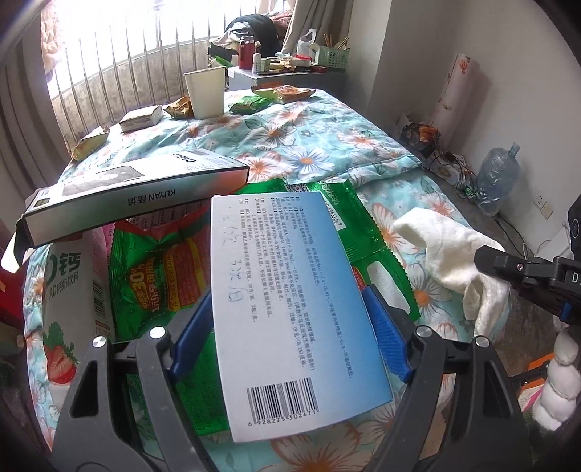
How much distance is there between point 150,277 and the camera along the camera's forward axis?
14.3 cm

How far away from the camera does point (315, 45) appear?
2.909 feet

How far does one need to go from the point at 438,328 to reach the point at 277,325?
155 mm

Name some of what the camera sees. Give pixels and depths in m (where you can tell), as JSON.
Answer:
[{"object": "green crinkled snack wrapper", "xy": [159, 279], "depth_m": 0.146}, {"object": "white strawberry milk carton", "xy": [69, 297]}, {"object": "bed", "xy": [320, 145], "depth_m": 0.274}, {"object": "barcode", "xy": [282, 403], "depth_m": 0.061}, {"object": "white paper cup", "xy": [204, 90], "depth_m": 0.278}, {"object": "long grey-and-white carton", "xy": [134, 196], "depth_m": 0.113}]

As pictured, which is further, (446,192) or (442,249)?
(446,192)

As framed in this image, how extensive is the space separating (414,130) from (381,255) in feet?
4.283

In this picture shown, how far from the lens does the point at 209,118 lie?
308mm

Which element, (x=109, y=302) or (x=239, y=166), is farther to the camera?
(x=239, y=166)

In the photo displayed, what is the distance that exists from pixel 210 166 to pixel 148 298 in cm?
11.4

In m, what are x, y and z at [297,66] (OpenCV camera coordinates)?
(0.026, -0.840, 0.921)

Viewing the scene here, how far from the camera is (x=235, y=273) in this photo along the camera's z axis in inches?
3.65

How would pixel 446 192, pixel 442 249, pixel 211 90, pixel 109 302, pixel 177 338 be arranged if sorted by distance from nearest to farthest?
pixel 177 338 < pixel 109 302 < pixel 442 249 < pixel 211 90 < pixel 446 192

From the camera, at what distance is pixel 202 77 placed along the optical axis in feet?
0.843

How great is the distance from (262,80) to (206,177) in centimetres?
90.8

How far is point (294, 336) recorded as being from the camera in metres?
0.080

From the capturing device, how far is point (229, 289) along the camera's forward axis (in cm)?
8.8

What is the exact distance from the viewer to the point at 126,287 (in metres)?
0.128

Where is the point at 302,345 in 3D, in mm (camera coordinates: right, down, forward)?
(4, 44, 77)
